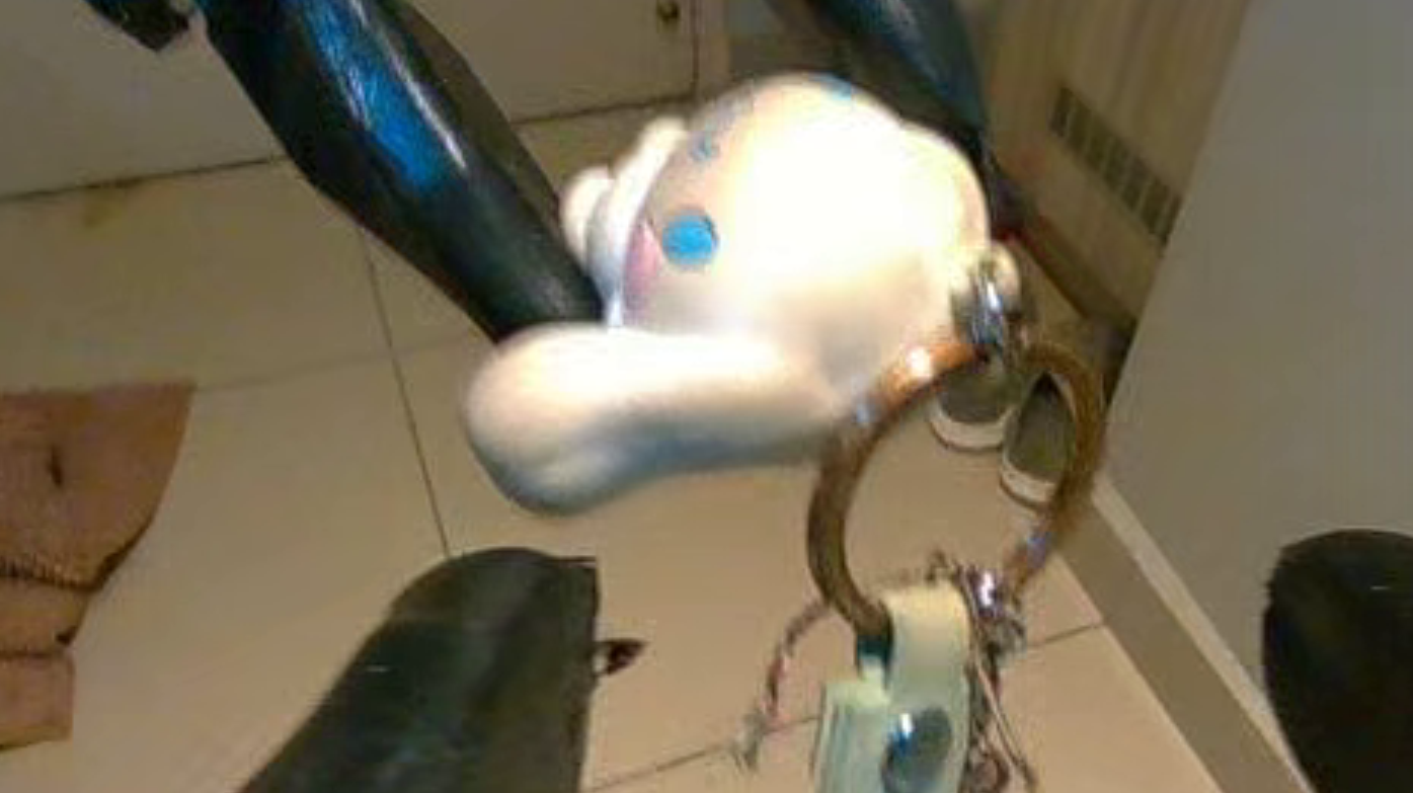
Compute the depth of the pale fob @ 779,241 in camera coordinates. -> 10.5cm
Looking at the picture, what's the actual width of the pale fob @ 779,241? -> 3.1cm
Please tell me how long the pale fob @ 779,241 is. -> 5.1cm
